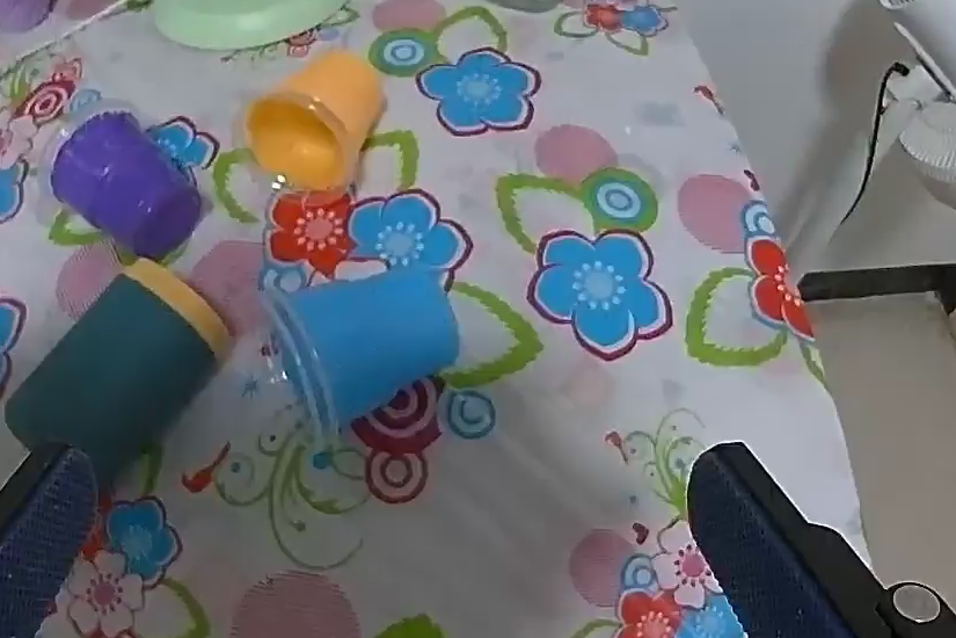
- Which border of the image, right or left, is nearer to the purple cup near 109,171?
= left
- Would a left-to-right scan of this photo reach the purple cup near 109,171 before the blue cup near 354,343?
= yes
